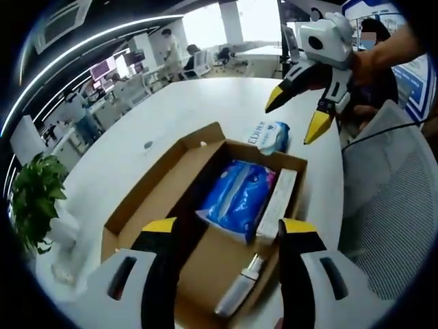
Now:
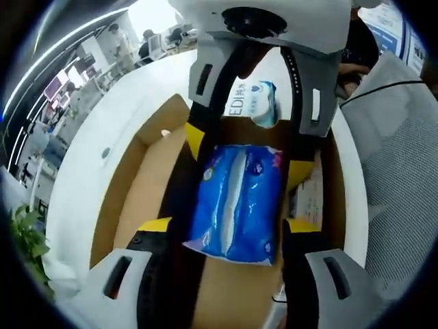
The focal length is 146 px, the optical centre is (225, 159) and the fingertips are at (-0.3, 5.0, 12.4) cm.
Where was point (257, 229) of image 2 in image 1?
[243, 211]
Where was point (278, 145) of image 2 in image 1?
[273, 168]
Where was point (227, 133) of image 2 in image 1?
[242, 154]
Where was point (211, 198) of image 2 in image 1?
[221, 187]
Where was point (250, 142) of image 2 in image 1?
[254, 162]
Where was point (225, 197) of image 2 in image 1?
[229, 189]
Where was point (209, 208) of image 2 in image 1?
[219, 192]
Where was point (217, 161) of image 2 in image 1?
[231, 168]
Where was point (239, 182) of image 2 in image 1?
[241, 183]
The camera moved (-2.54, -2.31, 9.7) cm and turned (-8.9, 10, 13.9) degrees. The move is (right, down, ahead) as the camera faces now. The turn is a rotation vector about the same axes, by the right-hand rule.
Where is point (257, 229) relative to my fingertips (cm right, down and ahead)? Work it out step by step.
Same point in image 1: (243, 211)
Lens distortion: too large to triangulate
Estimated depth: about 12.3 cm
Right of the camera: about 3.0 cm
Down from the camera: about 6.6 cm
Offset = (right, down, depth) - fingertips = (3.0, 6.6, 12.3) - (-0.3, 5.0, 12.4) = (3.3, 1.6, -0.1) cm
Would the fingertips close on that exact spot? maybe
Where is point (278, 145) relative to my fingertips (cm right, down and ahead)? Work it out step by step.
Same point in image 1: (273, 168)
Lens distortion: small
Without the rotation = (273, 168) rotated by (8.9, -10, -13.9) degrees = (245, 137)
Disparity in x = 245 - 278 = -33 px
Pixels from centre = 245 - 225 = 20 px
Depth = (focal length * move right - pixels from centre * move ahead) / disparity = (146 * (-2.54) - 20 * 9.7) / (-33) = (-370.84 - 194) / (-33) = -564.84 / (-33) = 17.1 cm
Right of the camera: about 6.6 cm
Down from the camera: about -1.7 cm
Offset = (right, down, depth) - fingertips = (6.6, -1.7, 17.1) - (-0.3, 5.0, 12.4) = (6.9, -6.7, 4.7) cm
Would the fingertips close on that exact spot? no
